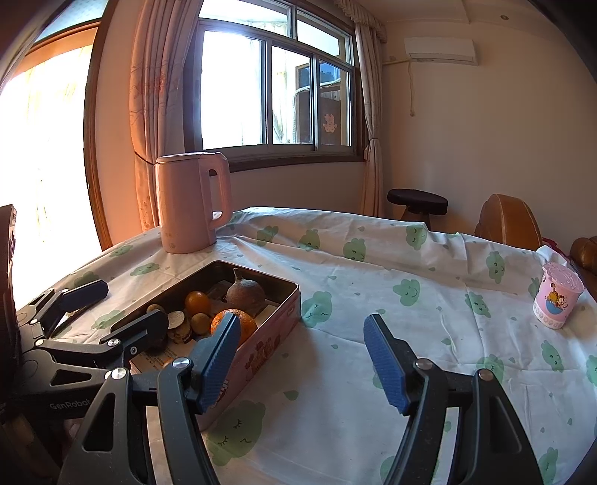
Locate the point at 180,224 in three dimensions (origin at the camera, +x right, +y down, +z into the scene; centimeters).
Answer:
(-25.9, -7.0, 44.0)

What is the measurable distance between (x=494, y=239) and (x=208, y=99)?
74.84 inches

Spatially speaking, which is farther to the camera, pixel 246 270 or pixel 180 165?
pixel 180 165

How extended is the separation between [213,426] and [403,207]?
236.9cm

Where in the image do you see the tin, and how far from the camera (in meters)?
(268, 342), 0.221 meters

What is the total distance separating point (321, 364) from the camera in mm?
218

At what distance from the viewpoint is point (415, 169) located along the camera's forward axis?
214.1 centimetres

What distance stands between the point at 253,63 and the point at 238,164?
2.579 ft

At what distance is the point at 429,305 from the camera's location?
0.949ft

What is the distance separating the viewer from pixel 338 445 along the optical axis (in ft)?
0.450

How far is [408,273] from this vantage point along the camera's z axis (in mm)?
370

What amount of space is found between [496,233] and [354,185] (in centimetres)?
147.6

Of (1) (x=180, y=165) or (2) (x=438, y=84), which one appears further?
(2) (x=438, y=84)

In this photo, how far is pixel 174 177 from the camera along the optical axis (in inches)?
15.69

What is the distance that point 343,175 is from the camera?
2026 millimetres

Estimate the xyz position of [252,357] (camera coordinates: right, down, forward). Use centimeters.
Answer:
(-4.6, 9.5, 20.0)

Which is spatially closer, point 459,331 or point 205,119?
point 459,331

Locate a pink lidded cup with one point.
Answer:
[558,298]

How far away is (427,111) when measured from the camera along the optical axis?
1.777m
